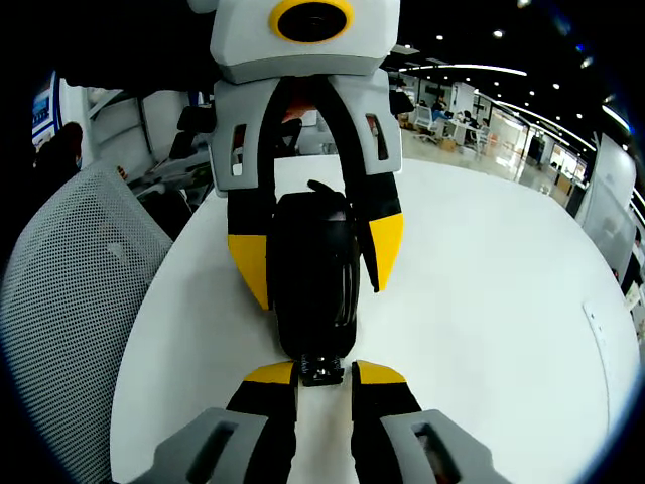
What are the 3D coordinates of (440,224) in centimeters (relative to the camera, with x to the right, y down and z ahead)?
(14.8, -4.2, 24.4)

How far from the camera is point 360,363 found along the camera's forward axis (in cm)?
9.8

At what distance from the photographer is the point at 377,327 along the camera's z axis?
0.487ft

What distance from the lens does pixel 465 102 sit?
11.022 feet

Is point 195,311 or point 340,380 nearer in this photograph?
point 340,380

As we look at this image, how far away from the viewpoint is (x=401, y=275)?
184 millimetres

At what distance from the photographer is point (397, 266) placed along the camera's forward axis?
19.1cm

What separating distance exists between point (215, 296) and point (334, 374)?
12.0cm

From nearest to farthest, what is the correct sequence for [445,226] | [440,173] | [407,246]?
1. [407,246]
2. [445,226]
3. [440,173]

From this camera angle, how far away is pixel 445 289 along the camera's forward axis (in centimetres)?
17.1

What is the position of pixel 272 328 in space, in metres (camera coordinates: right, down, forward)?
(-0.039, 0.053, 0.149)

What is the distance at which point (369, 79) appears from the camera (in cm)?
7.9

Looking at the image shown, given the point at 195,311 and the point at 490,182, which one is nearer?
the point at 195,311

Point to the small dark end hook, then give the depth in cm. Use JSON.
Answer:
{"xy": [320, 369], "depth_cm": 11.4}

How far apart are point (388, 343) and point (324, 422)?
0.233ft

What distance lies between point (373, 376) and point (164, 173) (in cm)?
142.5

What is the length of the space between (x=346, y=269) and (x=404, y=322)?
8.3 cm

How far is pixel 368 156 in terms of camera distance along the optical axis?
0.10m
